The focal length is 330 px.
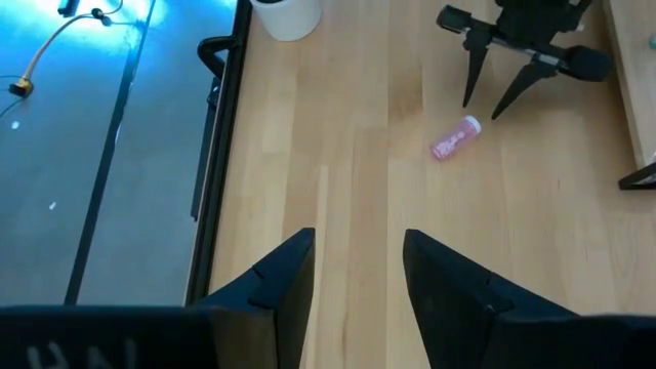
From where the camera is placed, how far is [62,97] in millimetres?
1934

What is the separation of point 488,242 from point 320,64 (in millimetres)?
355

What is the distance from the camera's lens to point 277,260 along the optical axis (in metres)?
0.08

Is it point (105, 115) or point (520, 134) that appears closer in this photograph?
point (520, 134)

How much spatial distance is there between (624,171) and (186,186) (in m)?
1.53

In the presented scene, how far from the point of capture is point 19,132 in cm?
192.9

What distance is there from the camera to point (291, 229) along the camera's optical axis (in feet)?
1.48

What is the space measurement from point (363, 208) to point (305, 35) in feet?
1.02

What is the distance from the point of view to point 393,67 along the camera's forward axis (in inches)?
19.21

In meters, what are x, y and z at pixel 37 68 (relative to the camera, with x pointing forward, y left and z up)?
(2.073, 1.852, 0.756)

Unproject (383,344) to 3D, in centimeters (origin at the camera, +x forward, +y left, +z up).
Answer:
(38.0, -6.1, -18.1)

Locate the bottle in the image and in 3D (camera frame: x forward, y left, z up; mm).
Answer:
[457,136], at (425, -163, 66)

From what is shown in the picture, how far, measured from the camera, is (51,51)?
2.09 m

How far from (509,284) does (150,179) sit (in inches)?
69.78

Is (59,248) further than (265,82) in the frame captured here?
Yes

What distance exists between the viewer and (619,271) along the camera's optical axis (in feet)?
1.13

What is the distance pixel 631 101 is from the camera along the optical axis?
35.1cm

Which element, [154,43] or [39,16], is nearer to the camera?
[154,43]
